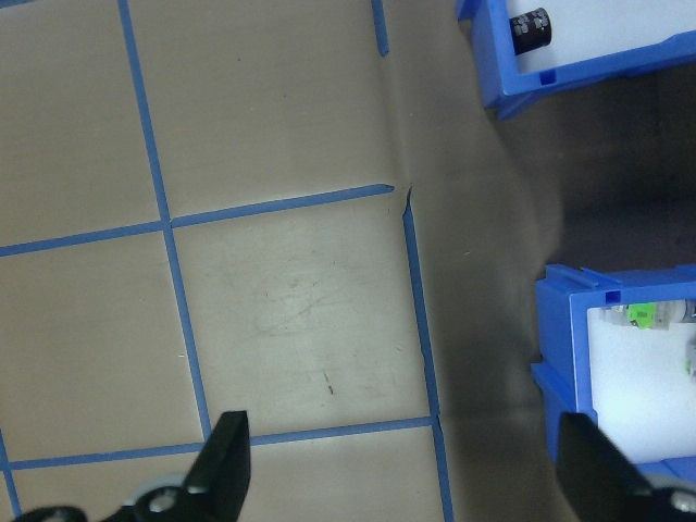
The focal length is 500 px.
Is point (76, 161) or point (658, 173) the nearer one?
point (658, 173)

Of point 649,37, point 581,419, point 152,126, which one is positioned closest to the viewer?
point 581,419

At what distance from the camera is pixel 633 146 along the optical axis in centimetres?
46.1

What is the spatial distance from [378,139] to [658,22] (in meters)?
0.262

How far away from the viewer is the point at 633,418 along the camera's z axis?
46.4cm

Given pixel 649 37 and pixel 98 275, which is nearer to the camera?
pixel 649 37

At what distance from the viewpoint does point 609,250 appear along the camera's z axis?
1.557 ft

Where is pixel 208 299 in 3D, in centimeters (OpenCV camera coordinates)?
(-14.9, 3.9, 51.8)

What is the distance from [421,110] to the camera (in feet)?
1.561

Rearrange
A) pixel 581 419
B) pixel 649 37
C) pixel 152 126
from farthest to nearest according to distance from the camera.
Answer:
pixel 152 126 → pixel 649 37 → pixel 581 419

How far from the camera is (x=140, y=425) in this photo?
1.780 feet

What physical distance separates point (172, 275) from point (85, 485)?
0.263 metres

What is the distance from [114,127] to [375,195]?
27.1 cm

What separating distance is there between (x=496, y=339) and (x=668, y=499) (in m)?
0.405

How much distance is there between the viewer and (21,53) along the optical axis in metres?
0.505

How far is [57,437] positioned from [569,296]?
1.790 feet

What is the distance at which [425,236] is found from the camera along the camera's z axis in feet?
1.605

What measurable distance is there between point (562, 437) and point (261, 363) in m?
0.418

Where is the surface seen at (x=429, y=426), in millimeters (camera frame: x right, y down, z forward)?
(78, 168, 512)

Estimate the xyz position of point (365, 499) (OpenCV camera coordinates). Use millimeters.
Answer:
(14, 250, 529)

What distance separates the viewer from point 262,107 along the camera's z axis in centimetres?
48.9

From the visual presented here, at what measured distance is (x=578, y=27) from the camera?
442 millimetres

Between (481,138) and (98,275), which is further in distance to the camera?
(98,275)
